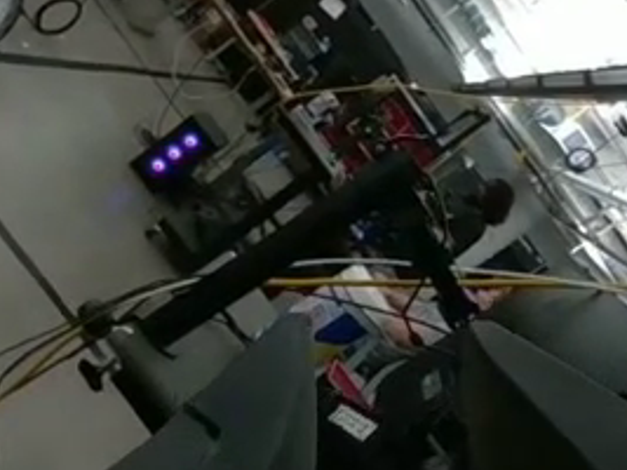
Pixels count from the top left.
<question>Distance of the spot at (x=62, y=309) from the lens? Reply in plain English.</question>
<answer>Measured from the camera, the spot at (x=62, y=309) is 279cm away.</answer>
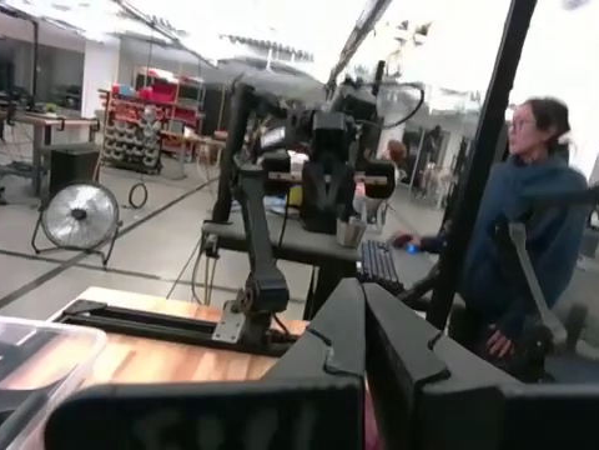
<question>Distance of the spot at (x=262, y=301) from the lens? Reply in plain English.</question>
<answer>Measured from the camera, the spot at (x=262, y=301) is 75cm away.</answer>
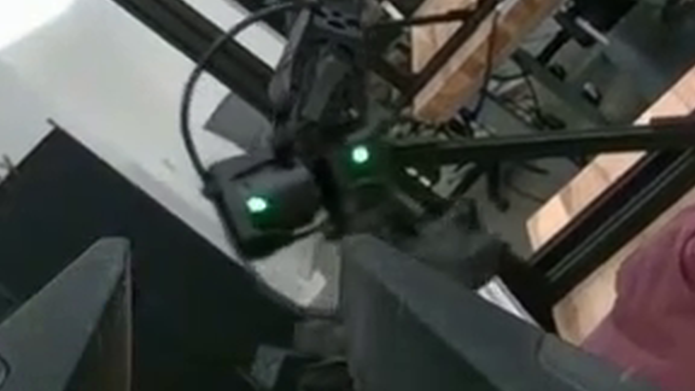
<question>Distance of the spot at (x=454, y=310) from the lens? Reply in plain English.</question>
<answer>Measured from the camera, the spot at (x=454, y=310) is 9cm away.</answer>
